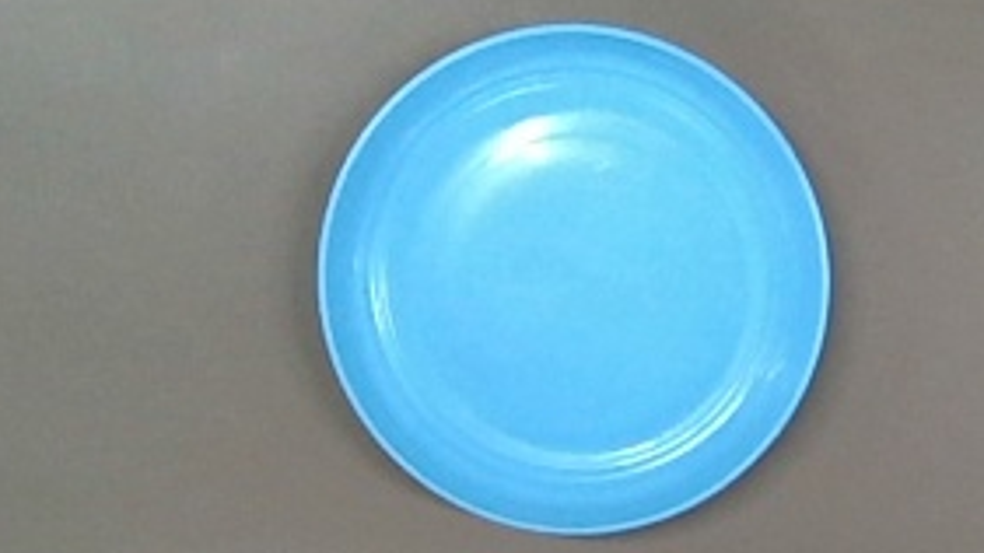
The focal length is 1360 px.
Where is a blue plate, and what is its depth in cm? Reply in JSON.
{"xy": [579, 253], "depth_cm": 54.4}
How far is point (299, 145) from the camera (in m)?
0.54
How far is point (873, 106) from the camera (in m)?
0.55
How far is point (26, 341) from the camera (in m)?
0.55
